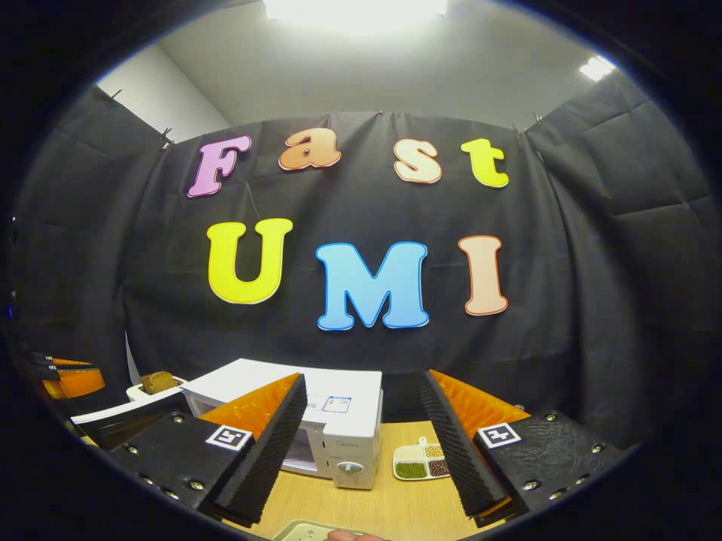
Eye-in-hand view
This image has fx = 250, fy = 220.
1. How far from the camera would you say the spot at (533, 232) is (inches)? Number only.
27.6
2. Find the distance between the spot at (405, 246) and the spot at (333, 134). In inches, please. Number only.
22.9
3. The spot at (333, 134) is how far from the camera (inches)? Number only.
31.4
4. what is distance between the spot at (499, 253) and the spot at (534, 143)
In inches, please. Number only.
25.4
5. How far from the camera would you say the spot at (499, 253) is (inches)? Number only.
28.2
